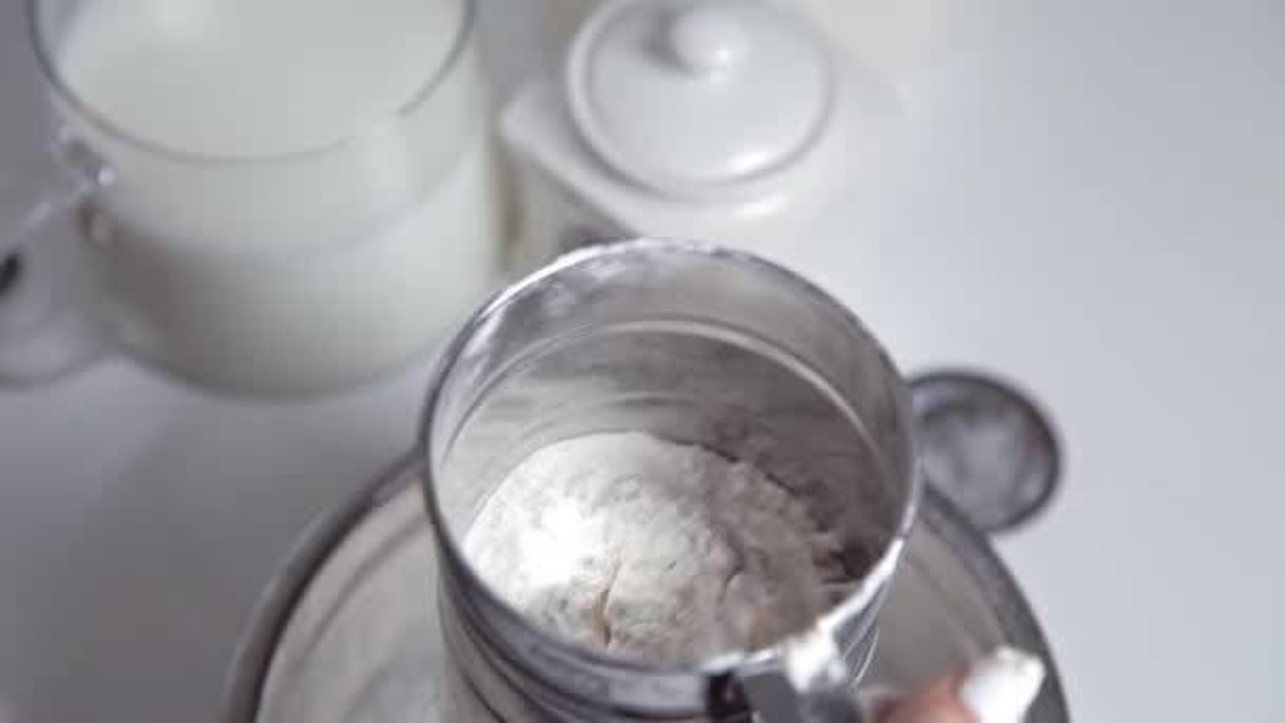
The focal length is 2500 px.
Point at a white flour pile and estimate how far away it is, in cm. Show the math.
Position in the image: (652, 548)
Opposite edges: (474, 523), (846, 578)
Apparent size = √((846 − 474)² + (578 − 523)²) = 376 px
Real size ≈ 8.0 cm
Distance = focal length × real size ÷ apparent size = 2500 × 8.0 ÷ 376 = 53.2 cm
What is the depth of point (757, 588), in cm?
52.5
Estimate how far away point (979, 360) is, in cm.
74.0
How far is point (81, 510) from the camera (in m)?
0.72
